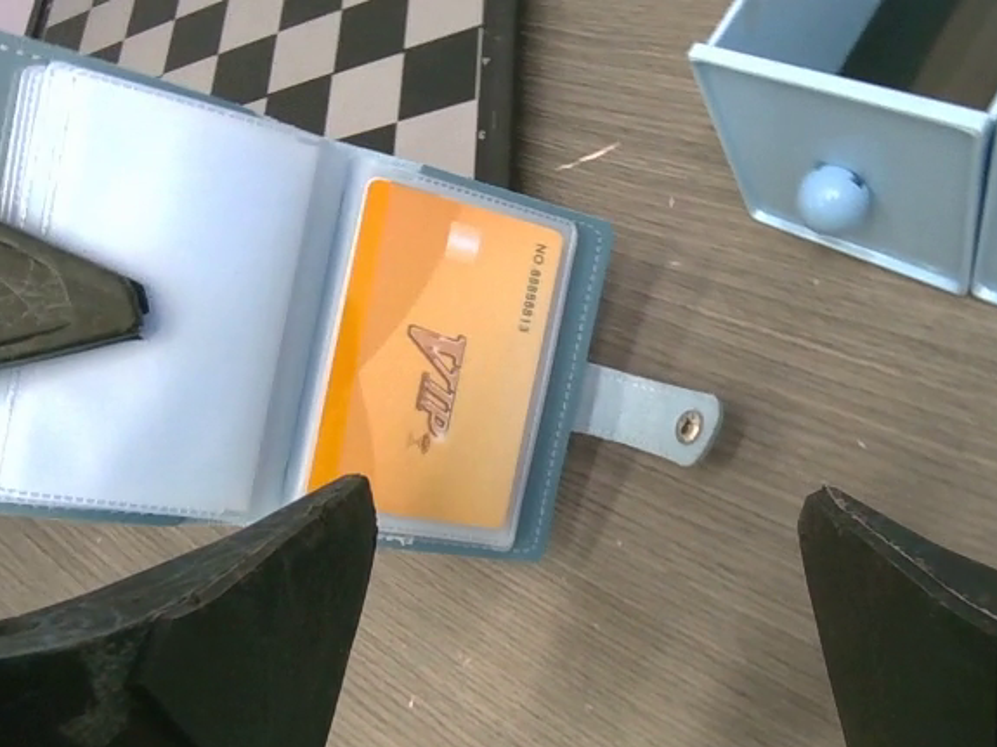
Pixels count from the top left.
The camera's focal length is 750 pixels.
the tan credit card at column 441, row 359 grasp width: 56 millimeters
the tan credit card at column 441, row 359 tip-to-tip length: 84 millimeters
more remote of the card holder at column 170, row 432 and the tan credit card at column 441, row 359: The tan credit card
